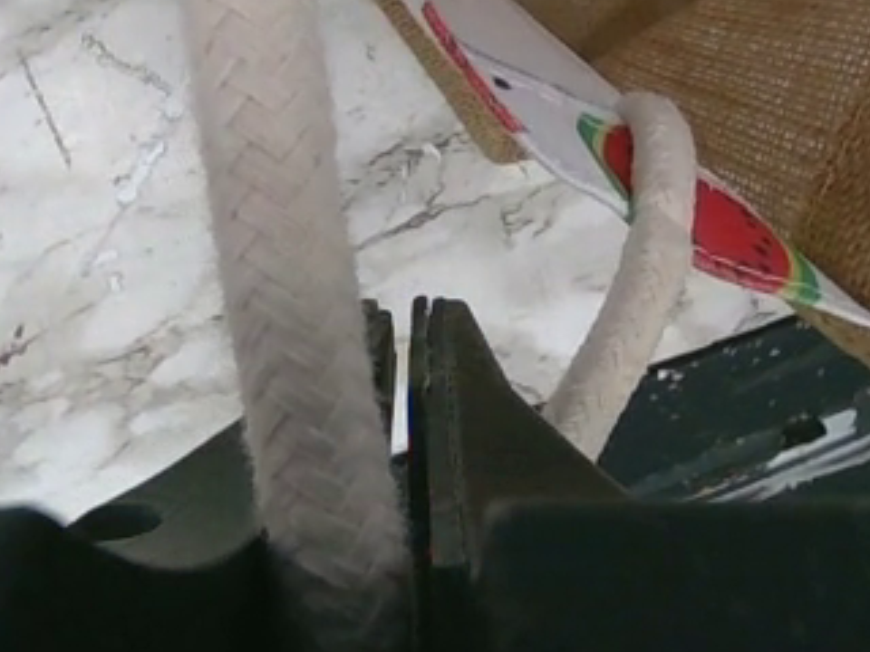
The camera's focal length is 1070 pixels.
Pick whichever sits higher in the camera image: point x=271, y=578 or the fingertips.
the fingertips
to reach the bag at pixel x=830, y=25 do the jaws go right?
yes
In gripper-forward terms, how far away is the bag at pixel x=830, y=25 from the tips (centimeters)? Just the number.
7.7
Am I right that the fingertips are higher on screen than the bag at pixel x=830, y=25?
no
